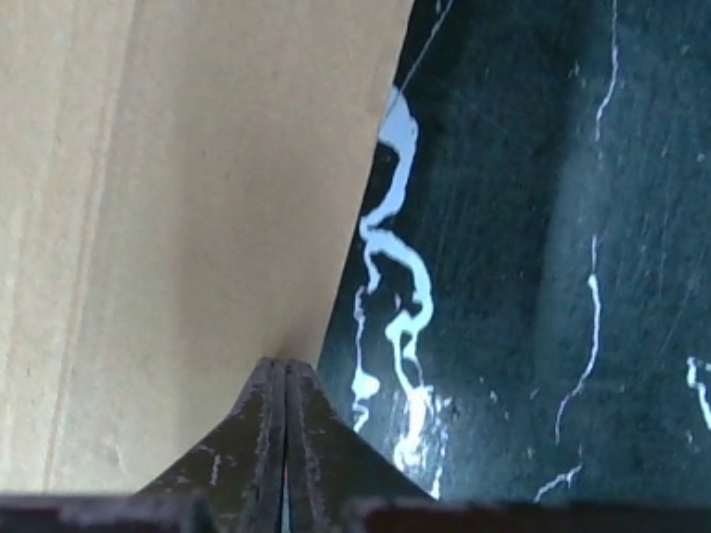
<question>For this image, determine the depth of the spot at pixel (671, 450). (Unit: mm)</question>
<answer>Roughly 187 mm.</answer>
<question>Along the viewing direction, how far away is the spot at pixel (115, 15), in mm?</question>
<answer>Roughly 159 mm.</answer>
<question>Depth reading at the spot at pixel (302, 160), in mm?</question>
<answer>Roughly 170 mm.</answer>
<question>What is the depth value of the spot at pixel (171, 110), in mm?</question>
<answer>Roughly 164 mm.</answer>
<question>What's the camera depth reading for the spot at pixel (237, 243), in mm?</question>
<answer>Roughly 171 mm.</answer>
